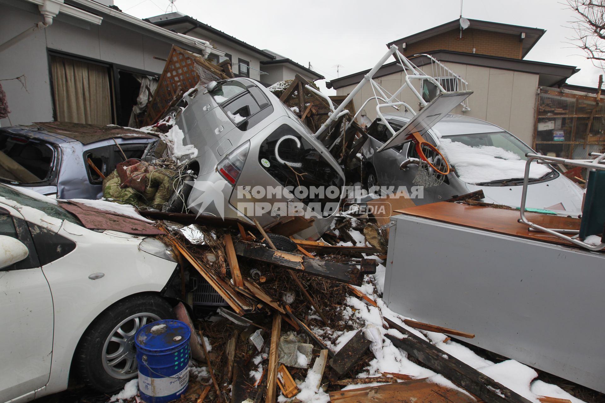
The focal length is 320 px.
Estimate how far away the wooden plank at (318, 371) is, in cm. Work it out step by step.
Endpoints: (326, 349), (316, 389)
Actual size ≈ 32.0 cm
Size in the image = √((326 - 316)² + (389 - 349)²) = 41 px
Depth = focal length × actual size / size in the image = 320 × 32.0 / 41 = 249.8 cm
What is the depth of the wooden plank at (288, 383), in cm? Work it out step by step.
Endpoints: (278, 366), (295, 395)
Actual size ≈ 24.4 cm
Size in the image = √((295 - 278)² + (395 - 366)²) = 34 px
Depth = focal length × actual size / size in the image = 320 × 24.4 / 34 = 229.6 cm
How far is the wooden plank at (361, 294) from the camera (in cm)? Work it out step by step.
Endpoints: (346, 285), (378, 306)
Actual size ≈ 40.2 cm
Size in the image = √((378 - 346)² + (306 - 285)²) = 38 px
Depth = focal length × actual size / size in the image = 320 × 40.2 / 38 = 338.5 cm
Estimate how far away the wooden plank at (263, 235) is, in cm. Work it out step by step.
Endpoints: (252, 218), (275, 250)
Actual size ≈ 37.4 cm
Size in the image = √((275 - 252)² + (250 - 218)²) = 39 px
Depth = focal length × actual size / size in the image = 320 × 37.4 / 39 = 306.9 cm
